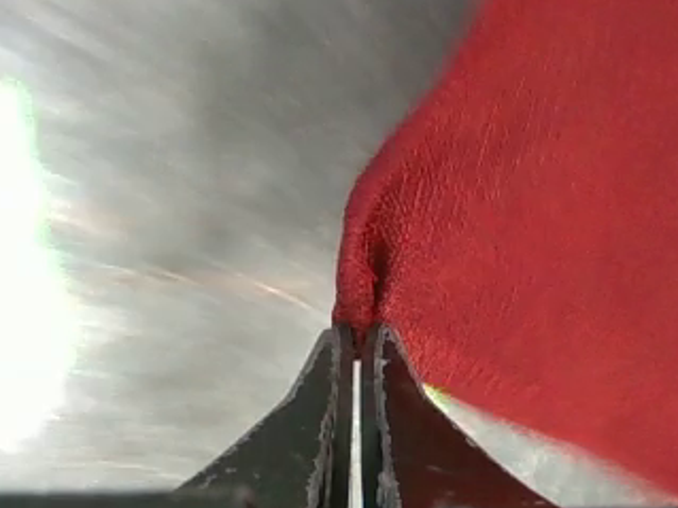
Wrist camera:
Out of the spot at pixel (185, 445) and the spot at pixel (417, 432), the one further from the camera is the spot at pixel (185, 445).
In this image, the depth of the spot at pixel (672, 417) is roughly 24.4 centimeters.
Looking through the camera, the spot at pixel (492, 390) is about 22.1 centimeters away.
